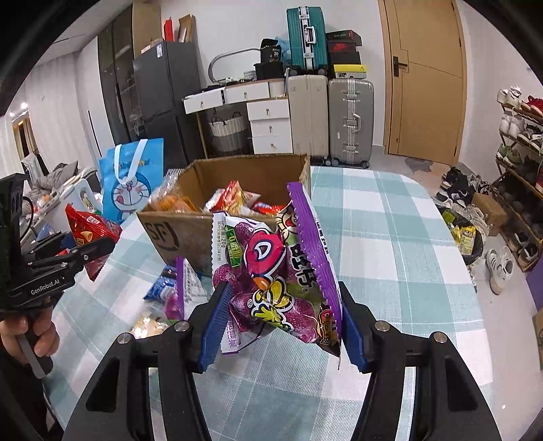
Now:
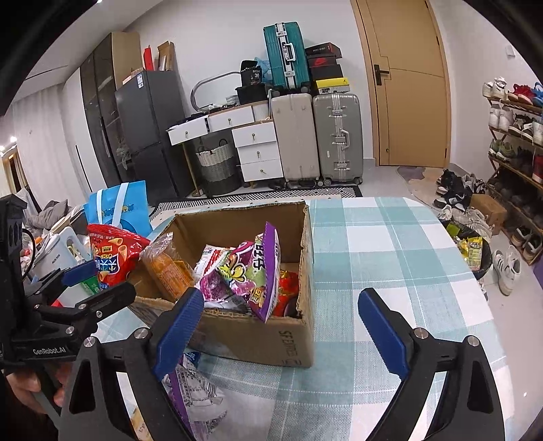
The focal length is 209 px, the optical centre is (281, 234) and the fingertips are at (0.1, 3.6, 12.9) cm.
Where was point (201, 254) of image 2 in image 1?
[211, 196]
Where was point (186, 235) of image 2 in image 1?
[201, 179]
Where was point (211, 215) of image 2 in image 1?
[226, 160]
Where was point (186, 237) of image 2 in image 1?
[201, 181]
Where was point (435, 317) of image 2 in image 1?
[415, 267]
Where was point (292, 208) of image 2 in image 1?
[296, 158]
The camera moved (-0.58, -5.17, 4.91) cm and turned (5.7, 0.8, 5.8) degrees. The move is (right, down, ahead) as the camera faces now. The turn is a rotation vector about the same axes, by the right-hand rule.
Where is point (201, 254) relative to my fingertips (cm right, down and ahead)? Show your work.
Same point in image 1: (211, 196)
Lens distortion: too large to triangulate
Depth ≈ 32.3 cm
Right of the camera ≈ -13.1 cm
Down from the camera ≈ 3.2 cm
From the fingertips = (right, down, depth) - fingertips = (-13.1, 3.2, 32.3) - (0.1, 3.6, 12.9) = (-13.2, -0.4, 19.4) cm
If I closed now, would that point be between the fingertips? no
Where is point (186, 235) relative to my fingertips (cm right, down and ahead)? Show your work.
Same point in image 1: (201, 179)
Lens distortion: too large to triangulate
Depth ≈ 30.3 cm
Right of the camera ≈ -14.8 cm
Down from the camera ≈ 0.1 cm
From the fingertips = (right, down, depth) - fingertips = (-14.8, 0.1, 30.3) - (0.1, 3.6, 12.9) = (-14.9, -3.5, 17.4) cm
If I closed now, would that point be between the fingertips? no
